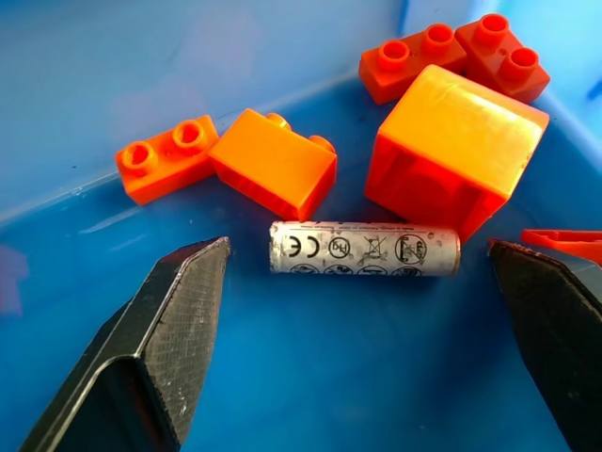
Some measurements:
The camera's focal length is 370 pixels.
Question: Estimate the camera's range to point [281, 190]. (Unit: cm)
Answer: Maybe 10.1cm.

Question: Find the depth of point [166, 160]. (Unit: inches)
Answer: Close to 4.4in.

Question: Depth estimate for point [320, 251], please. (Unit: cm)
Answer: Estimated at 9.7cm.

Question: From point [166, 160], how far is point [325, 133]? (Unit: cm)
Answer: The distance is about 5.2cm.

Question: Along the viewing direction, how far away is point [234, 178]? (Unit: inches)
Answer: It's 4.3in away.

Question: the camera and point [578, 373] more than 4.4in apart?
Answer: nope

